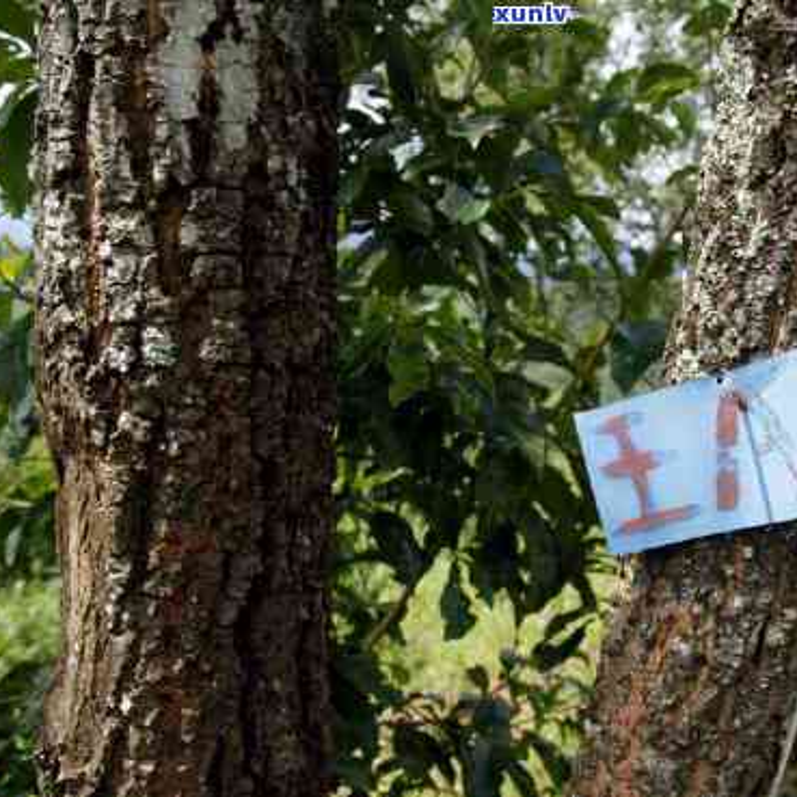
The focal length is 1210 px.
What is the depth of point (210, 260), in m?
0.758
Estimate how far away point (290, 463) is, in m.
0.796
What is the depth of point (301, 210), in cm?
78.5
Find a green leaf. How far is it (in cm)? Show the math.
Pixel: (14, 154)
Endpoints: (9, 210), (20, 98)
Apparent size = sqrt((20 - 9)**2 + (210 - 98)**2) = 113 px
True size ~ 8.5 cm
Distance from the camera = focal length * true size / apparent size = 1210 * 8.5 / 113 = 91.0 cm
